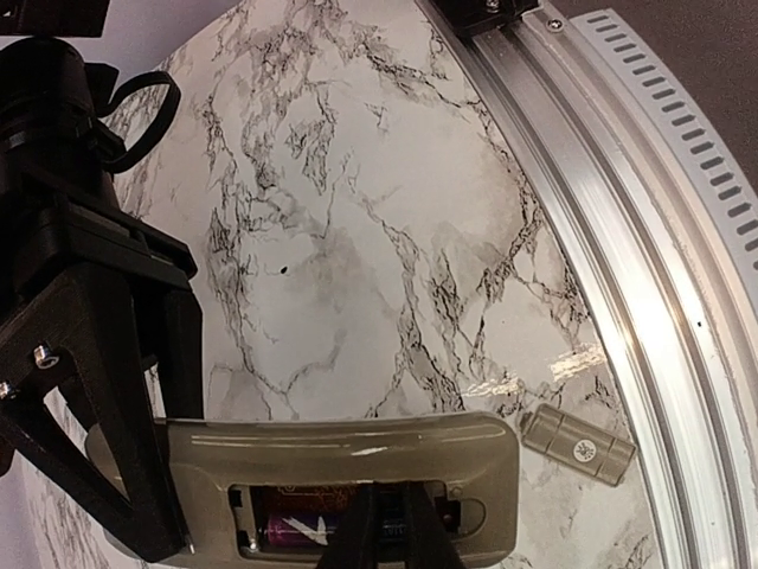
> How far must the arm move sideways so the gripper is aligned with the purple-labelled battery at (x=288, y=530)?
Roughly 3cm to the left for the purple-labelled battery at (x=288, y=530).
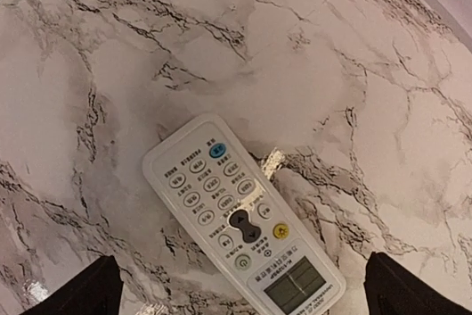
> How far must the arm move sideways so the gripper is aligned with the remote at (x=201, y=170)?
Roughly 2cm to the left for the remote at (x=201, y=170).
